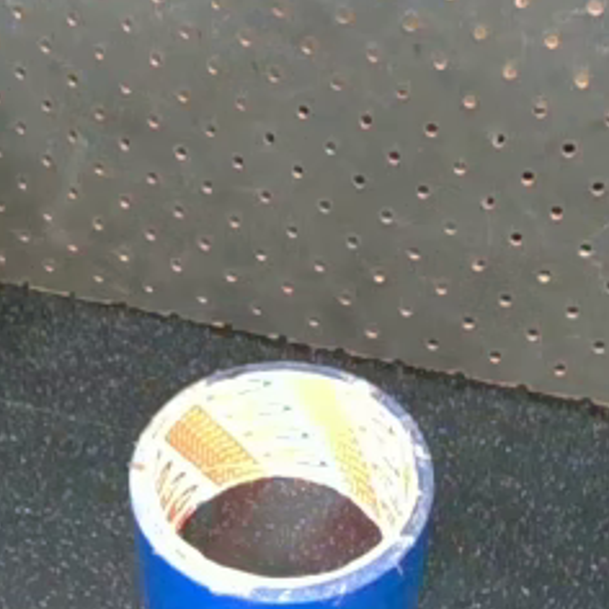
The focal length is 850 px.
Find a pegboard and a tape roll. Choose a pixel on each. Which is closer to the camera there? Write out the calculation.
Pegboard: pixel (607, 117), depth ≈ 31.2 cm
Tape roll: pixel (279, 421), depth ≈ 27.2 cm
Compare the depths: 27.2 < 31.2
Closer to the camera: tape roll
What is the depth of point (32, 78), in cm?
37.3
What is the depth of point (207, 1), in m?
0.340
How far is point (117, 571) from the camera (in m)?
0.272
